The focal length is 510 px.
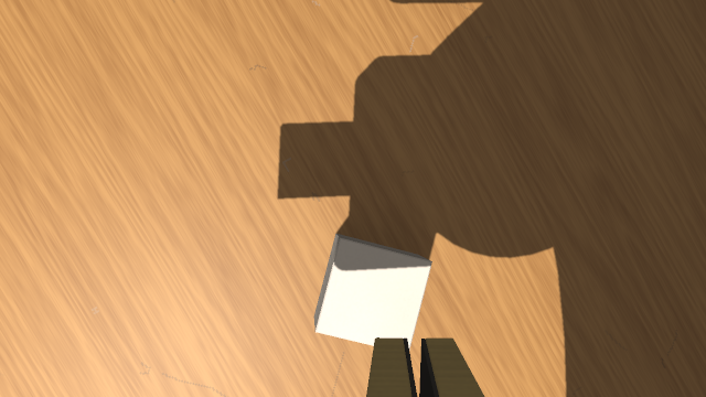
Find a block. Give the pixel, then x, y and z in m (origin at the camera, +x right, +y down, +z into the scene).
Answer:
[371,291], at (0.006, 0.030, 0.163)

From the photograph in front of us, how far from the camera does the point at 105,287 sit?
17.7 cm

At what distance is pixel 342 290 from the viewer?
162mm

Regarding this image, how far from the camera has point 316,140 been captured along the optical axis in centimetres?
18.4

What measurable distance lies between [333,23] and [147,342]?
5.20 inches

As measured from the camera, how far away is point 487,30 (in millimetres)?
190

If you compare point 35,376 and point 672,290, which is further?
point 672,290

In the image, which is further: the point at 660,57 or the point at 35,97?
the point at 660,57

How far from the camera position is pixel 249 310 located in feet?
0.60

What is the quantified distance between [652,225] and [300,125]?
14.1cm

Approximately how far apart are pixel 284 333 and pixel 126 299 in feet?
0.18

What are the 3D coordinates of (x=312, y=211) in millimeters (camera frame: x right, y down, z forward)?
(-15, 5, 184)

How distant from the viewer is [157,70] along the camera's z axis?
0.588ft

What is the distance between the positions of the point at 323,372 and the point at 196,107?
0.347ft

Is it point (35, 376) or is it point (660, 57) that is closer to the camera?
point (35, 376)

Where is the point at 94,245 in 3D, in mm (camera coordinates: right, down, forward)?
(-90, 16, 177)

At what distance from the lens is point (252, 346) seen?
0.598 feet

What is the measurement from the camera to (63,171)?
176 mm
